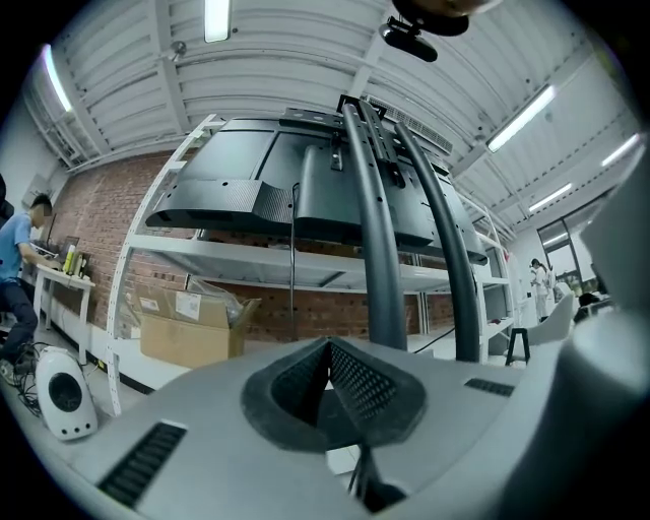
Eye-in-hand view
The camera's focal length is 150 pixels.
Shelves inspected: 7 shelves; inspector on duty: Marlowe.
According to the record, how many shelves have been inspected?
7 shelves
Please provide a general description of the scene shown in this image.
The image shows a wide-angle view of an indoor workspace with a white ribbed ceiling, bright strip lights and a brick wall. The back of a large dark screen-like panel on two dark poles stands in front of white metal shelving. A person in a blue top sits at a white table on the left, and other people are visible in the background on the right.
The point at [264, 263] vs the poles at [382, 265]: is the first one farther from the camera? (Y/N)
Y
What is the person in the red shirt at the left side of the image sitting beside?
A white table, but the shirt is blue.
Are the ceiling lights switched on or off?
The ceiling lights are switched on.
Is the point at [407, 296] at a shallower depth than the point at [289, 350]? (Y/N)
N
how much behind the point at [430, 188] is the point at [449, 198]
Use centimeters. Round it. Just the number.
22
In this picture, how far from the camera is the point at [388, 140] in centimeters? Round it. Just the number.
43
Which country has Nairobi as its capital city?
Nairobi is the capital city of Kenya.
